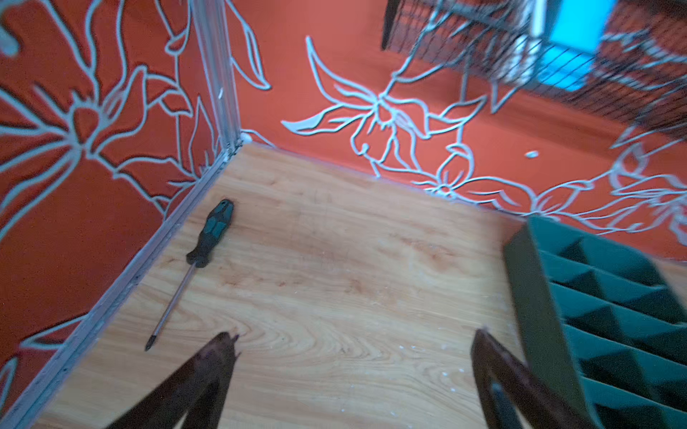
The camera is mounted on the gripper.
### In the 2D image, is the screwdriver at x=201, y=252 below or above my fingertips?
above

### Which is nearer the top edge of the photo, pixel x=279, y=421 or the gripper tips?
the gripper tips

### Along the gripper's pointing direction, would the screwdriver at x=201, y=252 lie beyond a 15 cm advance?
yes

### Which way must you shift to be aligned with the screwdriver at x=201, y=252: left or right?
left

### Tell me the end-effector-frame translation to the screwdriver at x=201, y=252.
left 20.4 cm, then down 11.7 cm, then forward 21.6 cm

